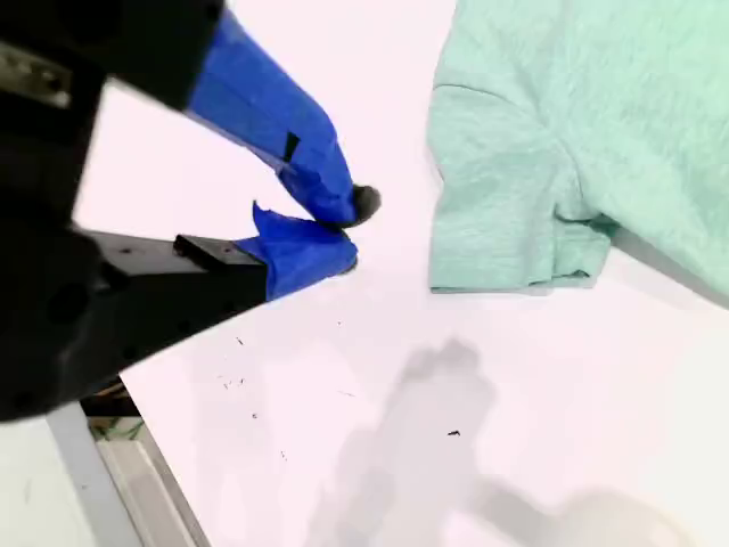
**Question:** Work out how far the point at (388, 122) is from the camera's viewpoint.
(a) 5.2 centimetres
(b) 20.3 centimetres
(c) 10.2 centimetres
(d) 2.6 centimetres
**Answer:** (b)

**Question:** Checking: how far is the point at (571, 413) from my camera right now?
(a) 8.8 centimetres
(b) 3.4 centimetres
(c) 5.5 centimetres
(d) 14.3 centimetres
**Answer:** (d)

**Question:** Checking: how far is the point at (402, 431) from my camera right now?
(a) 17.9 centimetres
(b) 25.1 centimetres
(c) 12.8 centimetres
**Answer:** (a)

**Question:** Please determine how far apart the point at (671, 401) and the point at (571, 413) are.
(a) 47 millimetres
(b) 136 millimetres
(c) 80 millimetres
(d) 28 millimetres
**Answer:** (d)

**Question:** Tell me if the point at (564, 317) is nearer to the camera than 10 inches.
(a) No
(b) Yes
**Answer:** (b)

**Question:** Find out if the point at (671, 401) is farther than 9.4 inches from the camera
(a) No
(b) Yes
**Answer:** (a)

